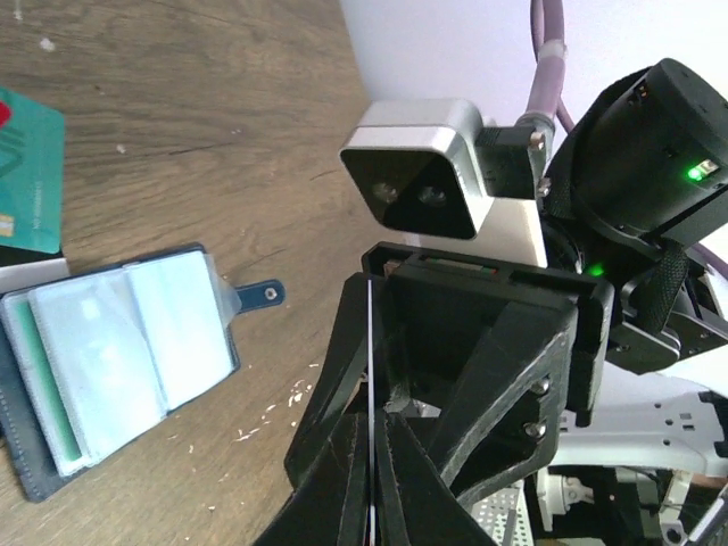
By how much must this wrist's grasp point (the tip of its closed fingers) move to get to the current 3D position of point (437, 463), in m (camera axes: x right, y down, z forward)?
(0.018, 0.017, 0.027)

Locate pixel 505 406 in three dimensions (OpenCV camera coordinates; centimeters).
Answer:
(4.1, 3.9, 13.2)

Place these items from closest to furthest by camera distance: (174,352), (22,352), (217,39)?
(22,352), (174,352), (217,39)

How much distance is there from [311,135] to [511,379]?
44.5 cm

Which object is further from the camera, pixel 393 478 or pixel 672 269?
pixel 672 269

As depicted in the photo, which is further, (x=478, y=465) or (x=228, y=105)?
(x=228, y=105)

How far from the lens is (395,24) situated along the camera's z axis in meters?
0.693

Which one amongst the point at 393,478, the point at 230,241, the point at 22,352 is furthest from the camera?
the point at 230,241

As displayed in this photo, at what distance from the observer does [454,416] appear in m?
0.128

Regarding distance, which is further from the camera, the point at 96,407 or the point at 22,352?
the point at 96,407

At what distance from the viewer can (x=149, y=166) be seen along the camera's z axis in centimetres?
31.1

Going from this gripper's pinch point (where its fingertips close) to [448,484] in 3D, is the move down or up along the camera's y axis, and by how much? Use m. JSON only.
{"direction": "down", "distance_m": 0.024}

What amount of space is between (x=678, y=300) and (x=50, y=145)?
1.179 ft

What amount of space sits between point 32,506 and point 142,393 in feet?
0.231

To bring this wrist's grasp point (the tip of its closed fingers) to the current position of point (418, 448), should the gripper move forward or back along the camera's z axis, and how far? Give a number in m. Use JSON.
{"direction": "back", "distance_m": 0.020}

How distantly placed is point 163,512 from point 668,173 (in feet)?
1.083

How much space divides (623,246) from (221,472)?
304mm

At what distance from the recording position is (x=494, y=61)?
660 mm

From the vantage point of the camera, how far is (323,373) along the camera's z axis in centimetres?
15.6

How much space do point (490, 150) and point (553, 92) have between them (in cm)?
3.8

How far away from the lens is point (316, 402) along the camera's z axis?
5.88 inches

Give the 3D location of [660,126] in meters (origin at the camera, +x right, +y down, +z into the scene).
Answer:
(0.111, -0.057, 0.167)

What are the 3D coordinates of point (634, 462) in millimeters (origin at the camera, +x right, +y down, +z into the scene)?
(244, 170, 405)

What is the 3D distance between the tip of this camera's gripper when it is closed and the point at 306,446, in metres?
0.056

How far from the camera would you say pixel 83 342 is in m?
0.233

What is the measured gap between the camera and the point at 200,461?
31.1cm

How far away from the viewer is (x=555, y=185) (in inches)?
8.10
